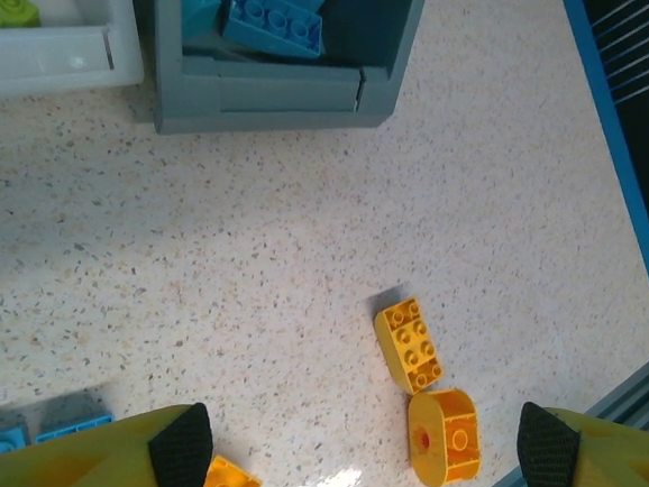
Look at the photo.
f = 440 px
After a pan to centre the rounded brick at x=444, y=421 that goes twice as far as needed, on which side of centre does the rounded brick at x=444, y=421 end up, right or left? left
In a NumPy image array indexed as img[row, col] with row 0 at the top, is the row index of the rounded brick at x=444, y=421 larger than that of the rectangular brick at x=409, y=343? yes
